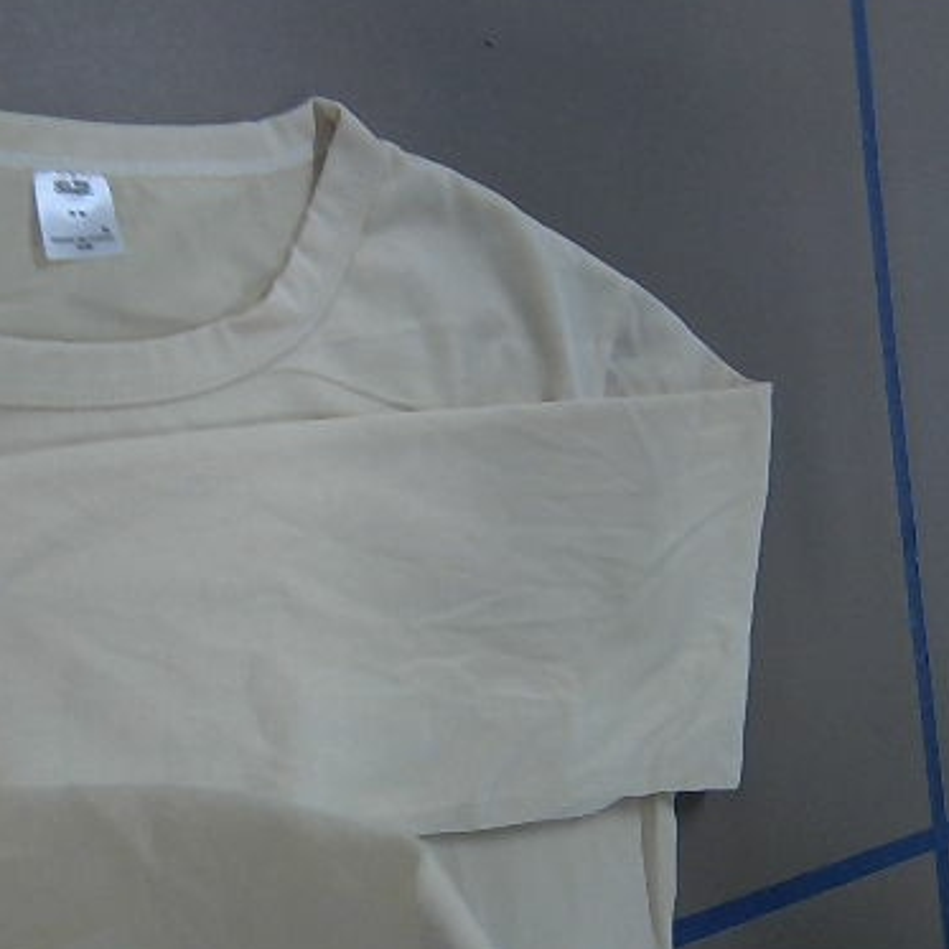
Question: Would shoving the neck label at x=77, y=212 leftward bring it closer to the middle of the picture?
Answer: no

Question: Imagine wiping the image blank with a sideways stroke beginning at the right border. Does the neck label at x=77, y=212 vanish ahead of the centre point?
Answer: no

